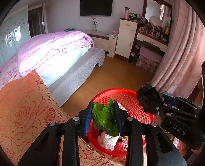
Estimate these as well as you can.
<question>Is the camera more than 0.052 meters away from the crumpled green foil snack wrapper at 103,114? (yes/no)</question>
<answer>yes</answer>
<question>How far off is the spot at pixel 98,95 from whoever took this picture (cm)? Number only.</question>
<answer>23.2</answer>
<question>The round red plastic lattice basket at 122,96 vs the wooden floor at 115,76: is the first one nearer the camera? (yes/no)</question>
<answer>yes</answer>
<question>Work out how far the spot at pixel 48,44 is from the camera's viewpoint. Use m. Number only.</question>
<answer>0.490</answer>
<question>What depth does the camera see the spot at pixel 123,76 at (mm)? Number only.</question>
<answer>1121</answer>
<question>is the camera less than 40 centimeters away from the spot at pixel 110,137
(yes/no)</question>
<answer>yes</answer>
